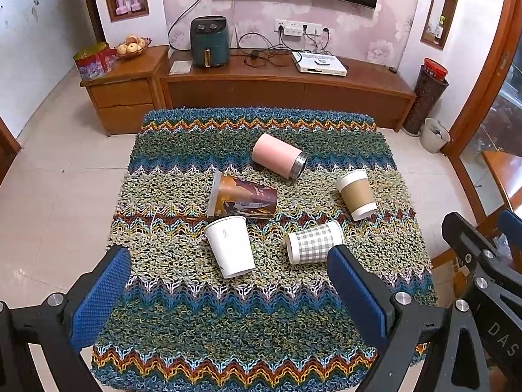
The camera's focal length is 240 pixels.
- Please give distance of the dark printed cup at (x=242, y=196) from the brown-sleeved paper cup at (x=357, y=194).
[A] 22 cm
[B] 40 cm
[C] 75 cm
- [A]
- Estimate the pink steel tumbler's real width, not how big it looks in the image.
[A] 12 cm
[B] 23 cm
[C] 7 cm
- [C]
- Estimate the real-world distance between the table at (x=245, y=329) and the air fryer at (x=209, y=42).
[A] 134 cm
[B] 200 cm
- [A]
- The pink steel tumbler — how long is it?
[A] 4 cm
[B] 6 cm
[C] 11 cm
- [C]
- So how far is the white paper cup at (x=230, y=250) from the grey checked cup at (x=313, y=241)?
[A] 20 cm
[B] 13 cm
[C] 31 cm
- [B]
